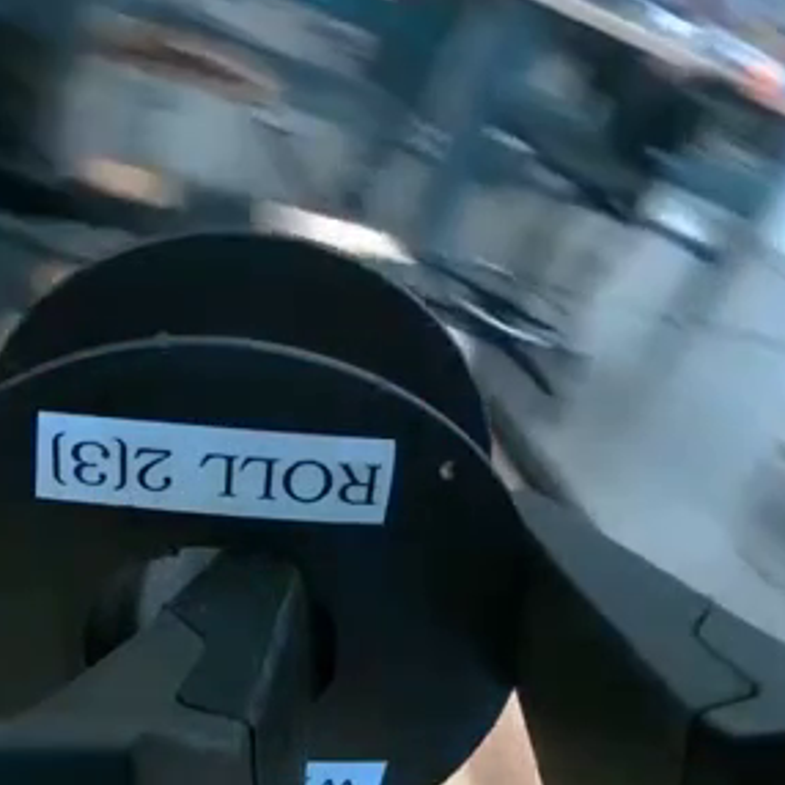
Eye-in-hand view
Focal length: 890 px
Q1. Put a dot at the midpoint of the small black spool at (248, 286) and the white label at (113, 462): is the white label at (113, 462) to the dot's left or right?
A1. Left

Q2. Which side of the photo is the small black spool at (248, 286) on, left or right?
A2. Left

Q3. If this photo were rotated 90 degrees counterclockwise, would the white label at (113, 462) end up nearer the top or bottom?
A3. Bottom

